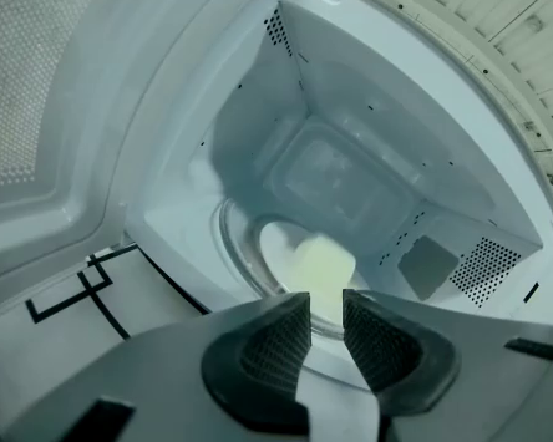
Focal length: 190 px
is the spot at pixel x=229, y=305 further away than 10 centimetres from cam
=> yes
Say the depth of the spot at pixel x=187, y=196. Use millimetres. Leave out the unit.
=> 173
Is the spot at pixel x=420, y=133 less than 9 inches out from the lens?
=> yes
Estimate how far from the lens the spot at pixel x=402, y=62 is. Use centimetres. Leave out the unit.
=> 6.8
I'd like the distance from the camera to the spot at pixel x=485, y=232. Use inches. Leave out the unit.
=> 5.1
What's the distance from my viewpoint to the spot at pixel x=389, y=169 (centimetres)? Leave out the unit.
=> 28.4
